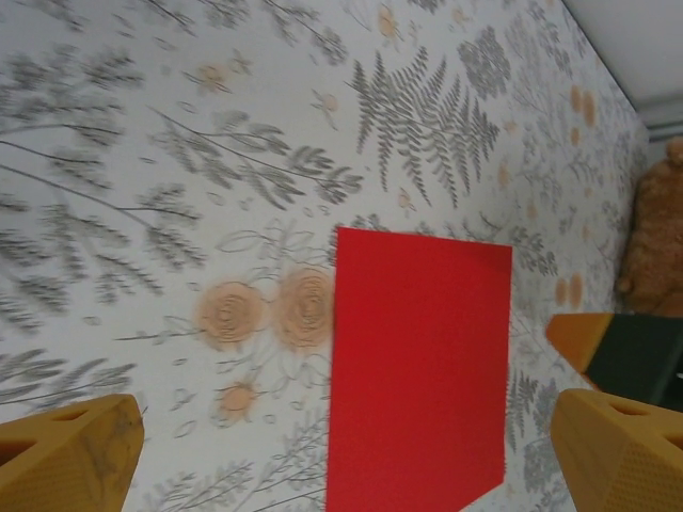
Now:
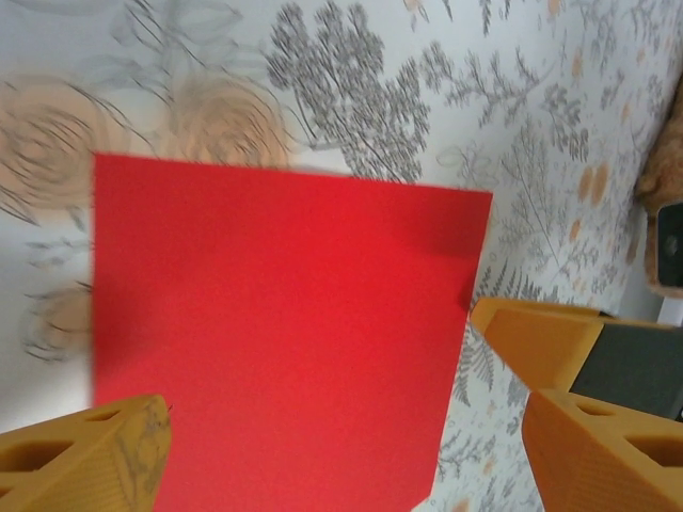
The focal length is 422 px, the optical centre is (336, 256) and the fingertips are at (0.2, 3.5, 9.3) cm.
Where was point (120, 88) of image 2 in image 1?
[259, 280]
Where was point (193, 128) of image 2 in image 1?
[291, 294]
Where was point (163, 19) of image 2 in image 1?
[279, 244]
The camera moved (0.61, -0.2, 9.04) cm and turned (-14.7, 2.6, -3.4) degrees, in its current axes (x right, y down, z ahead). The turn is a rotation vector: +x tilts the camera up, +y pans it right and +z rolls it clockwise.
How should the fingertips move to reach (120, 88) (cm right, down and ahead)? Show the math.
Same point in image 1: (259, 280)
Lens distortion: small
Corrected for the turn = (259, 280) rotated by (14.7, -2.6, 3.4) degrees = (239, 165)
Shift in x = 239 − 120 = 119 px
Pixels from centre = 239 − 336 = -97 px
Depth = (focal length × move right − pixels from centre × move ahead) ÷ shift = (422 × 0.61 − (-97) × 9.04) ÷ 119 = (257.42 − (-876.88)) ÷ 119 = 1134.3 ÷ 119 = 9.5 cm
Right of the camera = (x − centre x) × depth ÷ focal length = (120 − 336) × 9.5 ÷ 422 = -4.9 cm
Down from the camera = (y − centre y) × depth ÷ focal length = (88 − 256) × 9.5 ÷ 422 = -3.8 cm
Offset = (right, down, depth) − fingertips = (-4.9, -3.8, 9.5) − (0.2, 3.5, 9.3) = (-5.1, -7.3, 0.2) cm
Would the fingertips close on that exact spot? no
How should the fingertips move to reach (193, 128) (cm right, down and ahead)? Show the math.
Same point in image 1: (291, 294)
Lens distortion: small
Corrected for the turn = (291, 294) rotated by (14.7, -2.6, 3.4) degrees = (272, 182)
Shift in x = 272 − 193 = 79 px
Pixels from centre = 272 − 336 = -64 px
Depth = (focal length × move right − pixels from centre × move ahead) ÷ shift = (422 × 0.61 − (-64) × 9.04) ÷ 79 = (257.42 − (-578.56)) ÷ 79 = 835.98 ÷ 79 = 10.6 cm
Right of the camera = (x − centre x) × depth ÷ focal length = (193 − 336) × 10.6 ÷ 422 = -3.6 cm
Down from the camera = (y − centre y) × depth ÷ focal length = (128 − 256) × 10.6 ÷ 422 = -3.2 cm
Offset = (right, down, depth) − fingertips = (-3.6, -3.2, 10.6) − (0.2, 3.5, 9.3) = (-3.8, -6.7, 1.3) cm
Would the fingertips close on that exact spot? no
